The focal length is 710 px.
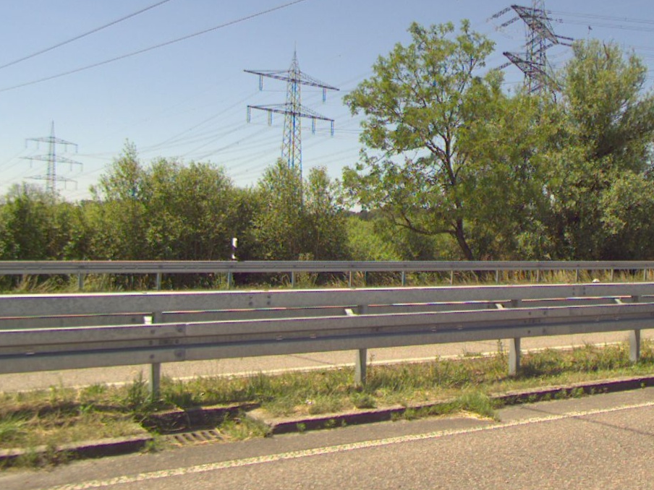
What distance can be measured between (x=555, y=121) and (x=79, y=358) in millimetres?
36523

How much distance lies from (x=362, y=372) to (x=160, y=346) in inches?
83.2

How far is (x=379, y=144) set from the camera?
36.5m

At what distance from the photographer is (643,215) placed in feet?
132

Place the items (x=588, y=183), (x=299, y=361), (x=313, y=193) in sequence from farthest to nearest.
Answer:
(x=588, y=183), (x=313, y=193), (x=299, y=361)

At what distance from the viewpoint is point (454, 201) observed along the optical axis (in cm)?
3557

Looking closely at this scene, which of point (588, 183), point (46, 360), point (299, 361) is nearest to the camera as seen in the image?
point (46, 360)

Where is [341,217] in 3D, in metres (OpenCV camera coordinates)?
(0.72, -1.17, 32.10)

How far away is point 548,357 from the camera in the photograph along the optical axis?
320 inches

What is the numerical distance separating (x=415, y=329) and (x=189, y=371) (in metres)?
2.66

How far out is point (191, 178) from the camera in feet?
94.7

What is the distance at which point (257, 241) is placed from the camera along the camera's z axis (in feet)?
101

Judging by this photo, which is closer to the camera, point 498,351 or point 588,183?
point 498,351

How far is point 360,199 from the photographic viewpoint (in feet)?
126

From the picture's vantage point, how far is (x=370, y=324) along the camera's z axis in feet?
22.4

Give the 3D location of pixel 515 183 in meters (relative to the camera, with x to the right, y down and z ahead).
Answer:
(9.70, -3.00, 35.85)

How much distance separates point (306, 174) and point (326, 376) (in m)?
24.5

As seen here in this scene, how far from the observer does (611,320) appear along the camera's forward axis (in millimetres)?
8256

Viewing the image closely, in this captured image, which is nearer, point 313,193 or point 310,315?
point 310,315

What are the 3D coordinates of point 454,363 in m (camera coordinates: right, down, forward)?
(1.42, 1.25, 7.78)

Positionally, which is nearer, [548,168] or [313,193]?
[313,193]

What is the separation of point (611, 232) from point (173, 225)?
2430 centimetres

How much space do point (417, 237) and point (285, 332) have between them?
30865mm
